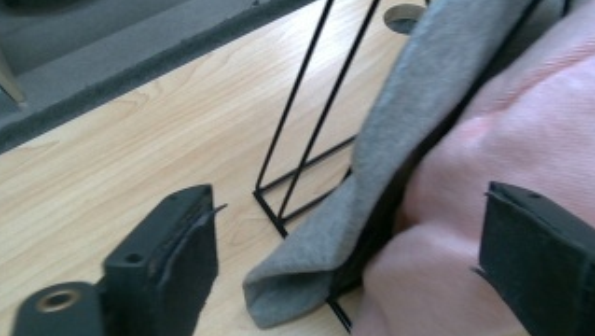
The camera is separated from the surface at (8, 30) by 144.1 cm.
Of the surface at (564, 126) and the surface at (269, 284), the one with the larger depth is the surface at (269, 284).
The estimated depth of the surface at (75, 25) from the camera is 143.4 cm.
